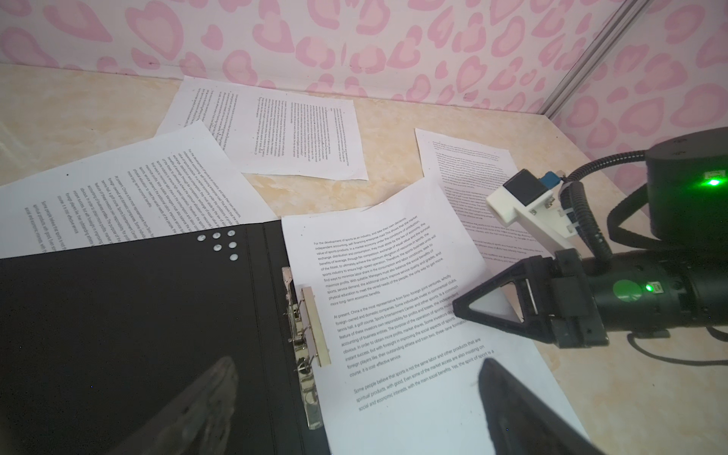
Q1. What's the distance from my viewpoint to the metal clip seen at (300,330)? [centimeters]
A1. 24.5 cm

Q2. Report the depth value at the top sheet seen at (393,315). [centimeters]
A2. 27.5 cm

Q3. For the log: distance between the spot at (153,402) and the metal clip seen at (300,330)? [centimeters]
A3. 11.8 cm

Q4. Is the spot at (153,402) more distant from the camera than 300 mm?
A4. no

